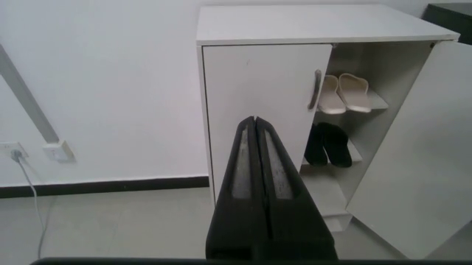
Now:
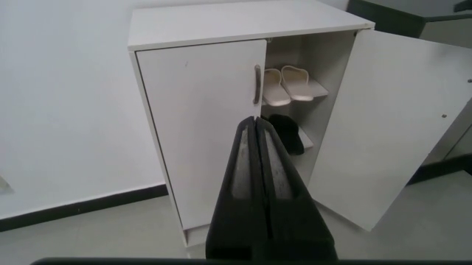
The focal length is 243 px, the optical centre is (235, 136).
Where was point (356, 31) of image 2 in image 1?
[434, 42]
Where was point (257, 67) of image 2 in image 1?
[317, 72]
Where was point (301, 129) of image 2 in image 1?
[350, 142]
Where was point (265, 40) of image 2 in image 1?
[330, 44]
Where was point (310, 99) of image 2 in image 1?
[368, 110]
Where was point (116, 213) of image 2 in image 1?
[156, 196]
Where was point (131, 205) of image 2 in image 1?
[171, 190]
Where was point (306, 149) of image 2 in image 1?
[354, 162]
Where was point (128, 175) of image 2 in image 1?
[172, 162]
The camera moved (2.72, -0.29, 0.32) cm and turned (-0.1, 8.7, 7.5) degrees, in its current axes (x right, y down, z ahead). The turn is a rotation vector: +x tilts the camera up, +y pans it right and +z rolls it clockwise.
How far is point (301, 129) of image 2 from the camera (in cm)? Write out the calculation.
Same point in image 1: (350, 142)
Lens distortion: small
With the camera's turn undone = (350, 142) rotated by (0.1, -8.7, -7.5) degrees = (307, 129)
Disparity in x = 307 - 301 = 6 px, too small to triangulate
Depth: about 89.0 cm
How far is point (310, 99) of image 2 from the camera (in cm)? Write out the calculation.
Same point in image 1: (368, 110)
Lens distortion: small
With the camera's turn undone = (368, 110) rotated by (0.1, -8.7, -7.5) degrees = (319, 98)
Disparity in x = 319 - 310 = 9 px, too small to triangulate
Depth: about 63.6 cm
